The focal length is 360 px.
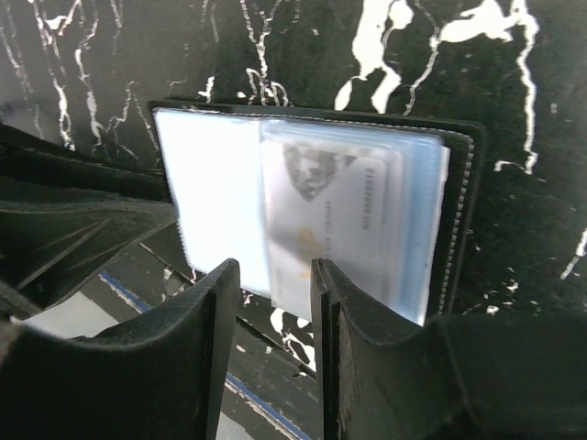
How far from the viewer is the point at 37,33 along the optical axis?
0.221 metres

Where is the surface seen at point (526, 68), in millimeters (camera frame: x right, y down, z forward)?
(66, -44, 102)

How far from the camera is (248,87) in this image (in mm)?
155

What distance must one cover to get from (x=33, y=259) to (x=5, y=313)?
2.9 centimetres

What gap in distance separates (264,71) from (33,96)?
20.8 centimetres

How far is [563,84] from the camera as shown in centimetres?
9.9

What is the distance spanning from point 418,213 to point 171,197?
0.139 m

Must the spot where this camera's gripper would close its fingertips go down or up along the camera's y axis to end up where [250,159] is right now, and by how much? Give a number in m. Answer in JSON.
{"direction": "up", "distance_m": 0.045}

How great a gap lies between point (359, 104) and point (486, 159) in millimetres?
48

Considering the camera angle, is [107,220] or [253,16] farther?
[107,220]

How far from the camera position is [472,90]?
111 millimetres

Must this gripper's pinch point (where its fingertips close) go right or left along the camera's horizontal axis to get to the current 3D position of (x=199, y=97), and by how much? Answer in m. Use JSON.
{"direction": "left", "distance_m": 0.037}

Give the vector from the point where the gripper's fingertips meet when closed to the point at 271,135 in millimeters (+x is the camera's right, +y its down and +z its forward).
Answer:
(-1, -52, -3)

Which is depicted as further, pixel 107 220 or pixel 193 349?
pixel 107 220

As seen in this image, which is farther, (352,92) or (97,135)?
(97,135)

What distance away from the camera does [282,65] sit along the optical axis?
5.60 inches

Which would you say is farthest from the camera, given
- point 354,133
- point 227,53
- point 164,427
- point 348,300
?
point 227,53

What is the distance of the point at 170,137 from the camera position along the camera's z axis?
18.2 cm

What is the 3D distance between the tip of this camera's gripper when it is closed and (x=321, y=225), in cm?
2.5

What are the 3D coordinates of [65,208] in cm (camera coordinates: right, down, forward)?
(-9.7, -0.6, 15.2)

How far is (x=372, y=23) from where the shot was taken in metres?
0.118

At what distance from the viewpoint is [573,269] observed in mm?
117

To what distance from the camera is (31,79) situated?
24.7cm

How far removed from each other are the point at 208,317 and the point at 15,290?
4.62 inches

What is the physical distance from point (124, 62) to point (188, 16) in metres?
0.056

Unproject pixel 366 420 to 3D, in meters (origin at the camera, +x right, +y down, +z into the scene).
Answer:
(0.013, 0.037, 0.067)

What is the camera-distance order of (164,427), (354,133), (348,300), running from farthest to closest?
(354,133) → (348,300) → (164,427)
